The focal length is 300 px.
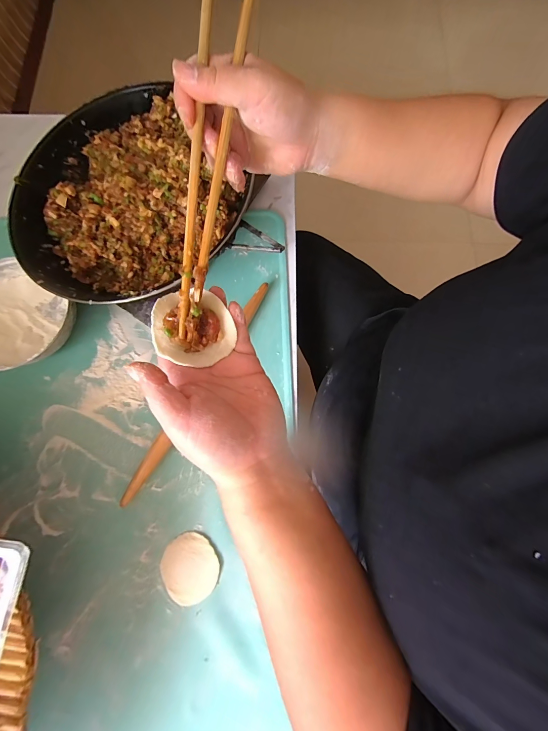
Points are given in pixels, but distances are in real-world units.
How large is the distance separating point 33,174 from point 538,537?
60.6 centimetres

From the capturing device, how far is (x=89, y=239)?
14.36 inches

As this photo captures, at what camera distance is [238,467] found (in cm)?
20.4

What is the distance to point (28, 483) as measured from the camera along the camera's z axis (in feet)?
1.360

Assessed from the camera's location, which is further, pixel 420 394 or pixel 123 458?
pixel 123 458

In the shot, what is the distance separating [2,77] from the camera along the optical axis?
1.055 m

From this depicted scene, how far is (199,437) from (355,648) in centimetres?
15.9

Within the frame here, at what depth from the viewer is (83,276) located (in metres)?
0.389

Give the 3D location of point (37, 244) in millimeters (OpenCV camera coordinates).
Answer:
(-306, -161, 383)

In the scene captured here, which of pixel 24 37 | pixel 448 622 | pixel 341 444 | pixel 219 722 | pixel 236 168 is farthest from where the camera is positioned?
pixel 24 37

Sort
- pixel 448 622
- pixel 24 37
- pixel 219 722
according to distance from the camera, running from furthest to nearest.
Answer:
pixel 24 37 → pixel 219 722 → pixel 448 622

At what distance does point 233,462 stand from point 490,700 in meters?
0.160

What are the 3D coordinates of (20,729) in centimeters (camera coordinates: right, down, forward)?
(-20.0, 28.2, 28.5)

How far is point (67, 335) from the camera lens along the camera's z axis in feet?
1.318

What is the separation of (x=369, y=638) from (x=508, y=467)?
0.142m

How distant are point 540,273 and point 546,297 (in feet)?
0.072

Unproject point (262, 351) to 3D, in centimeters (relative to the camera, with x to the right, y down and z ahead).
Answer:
(-1.4, -2.5, 42.6)

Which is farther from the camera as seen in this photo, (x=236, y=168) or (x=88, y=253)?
(x=88, y=253)

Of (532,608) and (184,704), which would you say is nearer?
(532,608)

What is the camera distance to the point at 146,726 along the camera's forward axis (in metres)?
0.390

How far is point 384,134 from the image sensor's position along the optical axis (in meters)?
0.228

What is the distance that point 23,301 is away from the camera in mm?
428

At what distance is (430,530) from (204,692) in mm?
375
